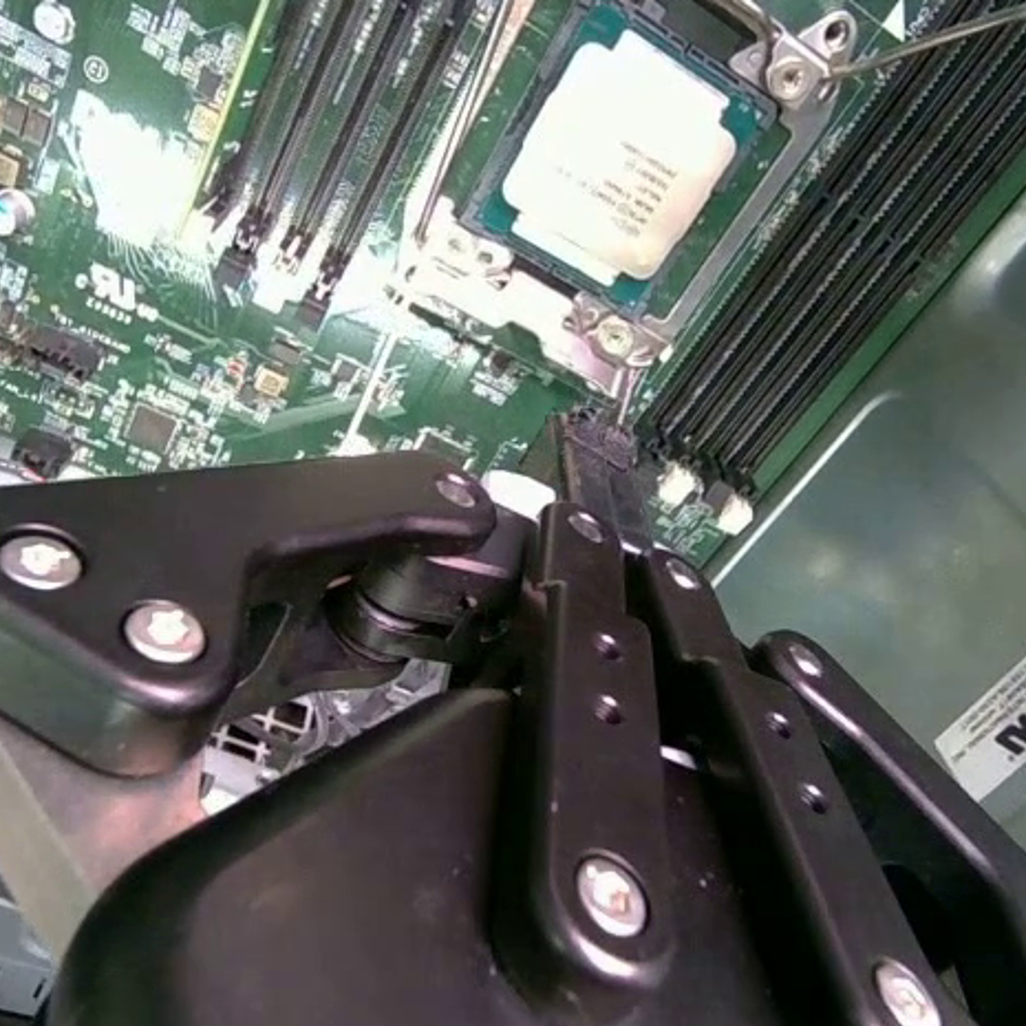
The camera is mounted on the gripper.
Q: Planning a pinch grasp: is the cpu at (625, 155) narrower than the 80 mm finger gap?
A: Yes.
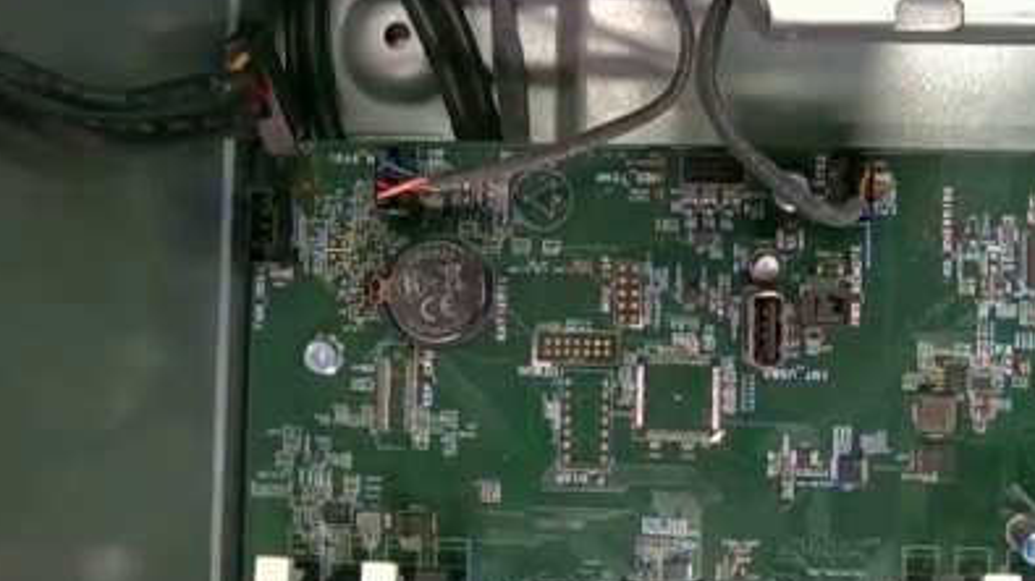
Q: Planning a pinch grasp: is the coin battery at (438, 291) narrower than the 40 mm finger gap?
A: Yes.
